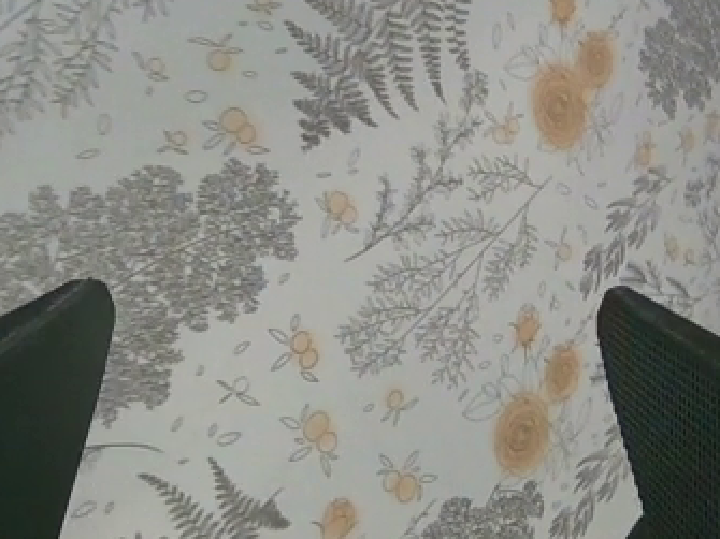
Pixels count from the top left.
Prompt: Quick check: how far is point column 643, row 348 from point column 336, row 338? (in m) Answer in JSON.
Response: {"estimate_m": 0.245}

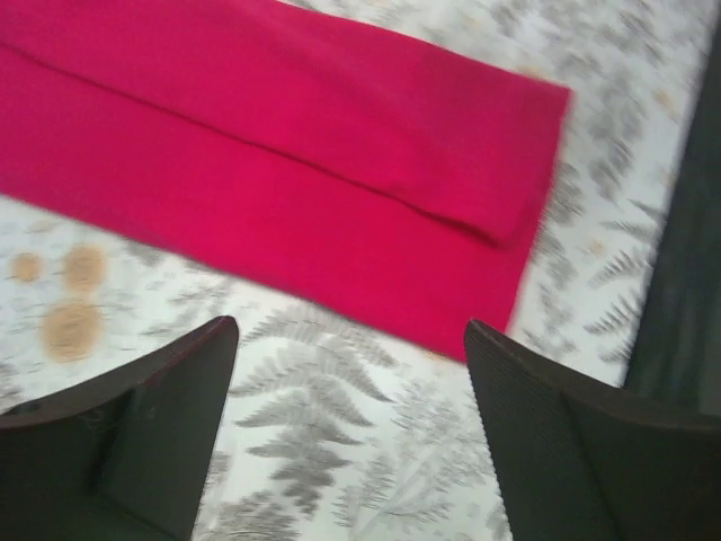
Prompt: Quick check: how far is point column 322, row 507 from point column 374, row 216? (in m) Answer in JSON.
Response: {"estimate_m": 0.180}

